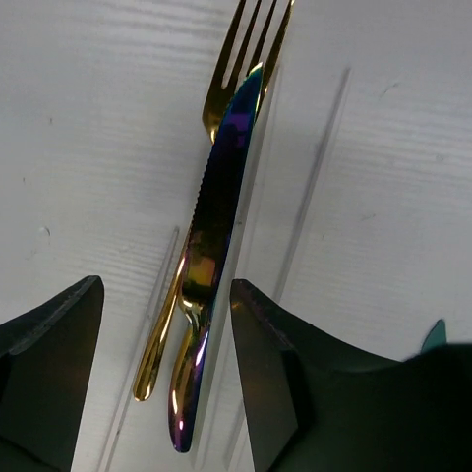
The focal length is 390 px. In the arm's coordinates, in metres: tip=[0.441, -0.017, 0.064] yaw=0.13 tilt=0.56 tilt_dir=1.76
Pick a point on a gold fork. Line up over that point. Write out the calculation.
Gold fork: at (215, 111)
Going straight down, the gripper lands at: (171, 250)
Offset right in the image: about 0.019 m
Offset up in the image: about 0.065 m
Image right, in the arm's axes = (cos(yaw), sin(yaw)) = (cos(0.13), sin(0.13)) = (0.992, 0.130)
Image up, in the arm's axes = (-sin(yaw), cos(yaw)) = (-0.130, 0.992)
Move = offset right * image right + offset up * image up = 0.019 * (0.992, 0.130) + 0.065 * (-0.130, 0.992) = (0.010, 0.067) m
Goal = tip + move = (0.441, -0.017) + (0.010, 0.067) = (0.451, 0.050) m
Distance to move = sqrt(0.010^2 + 0.067^2) = 0.068 m
Lined up before moving (within 0.02 m)? 0.068 >= 0.02, so no
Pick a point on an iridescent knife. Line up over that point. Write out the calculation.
Iridescent knife: at (213, 246)
Going straight down, the gripper lands at: (171, 250)
Offset right in the image: about 0.020 m
Offset up in the image: about 0.004 m
Image right, in the arm's axes = (cos(yaw), sin(yaw)) = (cos(0.13), sin(0.13)) = (0.992, 0.130)
Image up, in the arm's axes = (-sin(yaw), cos(yaw)) = (-0.130, 0.992)
Move = offset right * image right + offset up * image up = 0.020 * (0.992, 0.130) + 0.004 * (-0.130, 0.992) = (0.019, 0.007) m
Goal = tip + move = (0.441, -0.017) + (0.019, 0.007) = (0.460, -0.010) m
Distance to move = sqrt(0.019^2 + 0.007^2) = 0.02025 m
Lined up before moving (within 0.02 m)? 0.02025 >= 0.02, so no
